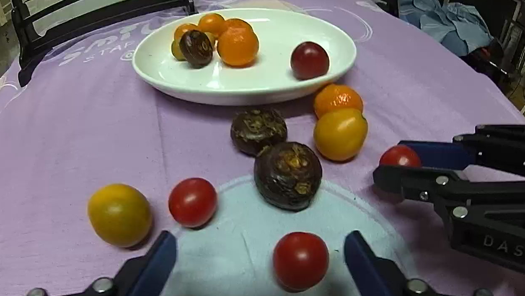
<question>Which arrow key, right or left, moves a cursor on this image from the red tomato at (192, 200) toward the dark brown fruit at (288, 169)?</question>
<answer>right</answer>
<question>Which way should the purple cloth at (67, 141) slide to get closer to the centre of the photo, right or left?</question>
<answer>right</answer>
